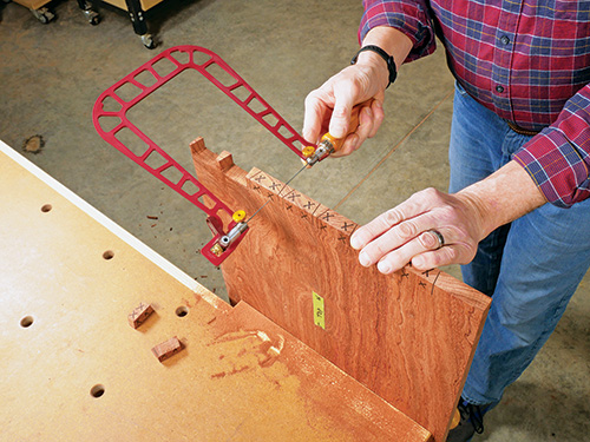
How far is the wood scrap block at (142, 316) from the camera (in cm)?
126.4
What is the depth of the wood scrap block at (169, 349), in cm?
120.8
